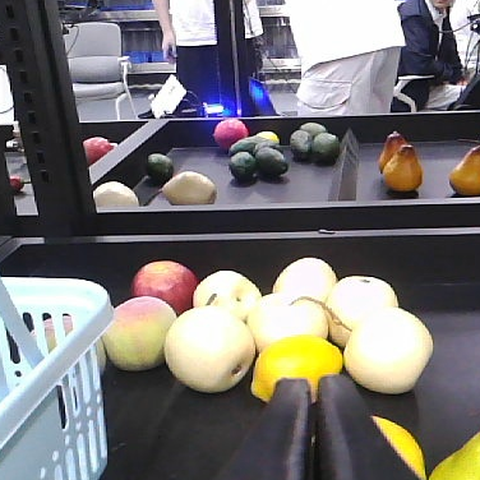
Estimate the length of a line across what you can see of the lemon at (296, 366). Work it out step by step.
Physical size ~ 8.3 cm
Edges: (255, 372), (342, 360)
Size in the image = sqrt((342 - 255)**2 + (372 - 360)**2) = 88 px
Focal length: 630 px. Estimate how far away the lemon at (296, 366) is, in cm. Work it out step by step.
Depth = focal length * physical size / size in the image = 630 * 8.3 / 88 = 59.4 cm
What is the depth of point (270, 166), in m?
1.303
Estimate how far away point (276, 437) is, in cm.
9.2
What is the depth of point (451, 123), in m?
1.567
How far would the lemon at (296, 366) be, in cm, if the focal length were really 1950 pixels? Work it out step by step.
Depth = focal length * physical size / size in the image = 1950 * 8.3 / 88 = 183.9 cm
